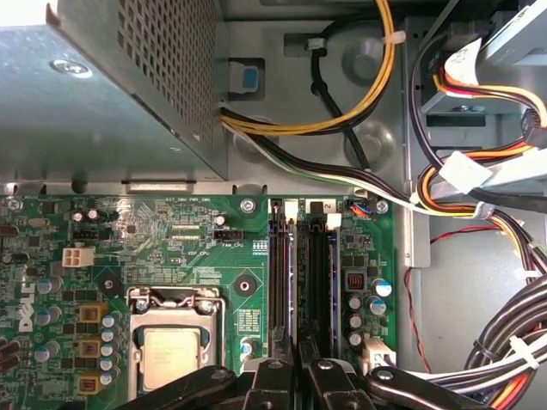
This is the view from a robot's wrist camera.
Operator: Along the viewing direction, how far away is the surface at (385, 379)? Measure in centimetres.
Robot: 9.6cm, roughly.
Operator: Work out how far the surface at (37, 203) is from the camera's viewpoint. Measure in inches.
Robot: The camera is 7.5in from the surface at (37, 203).
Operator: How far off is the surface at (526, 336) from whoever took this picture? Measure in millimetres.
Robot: 128mm or so.
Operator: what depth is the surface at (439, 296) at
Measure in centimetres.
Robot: It's about 19.4cm away.
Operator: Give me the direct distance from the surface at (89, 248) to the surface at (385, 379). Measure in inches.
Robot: Looks like 6.3in.
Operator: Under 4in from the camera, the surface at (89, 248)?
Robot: no
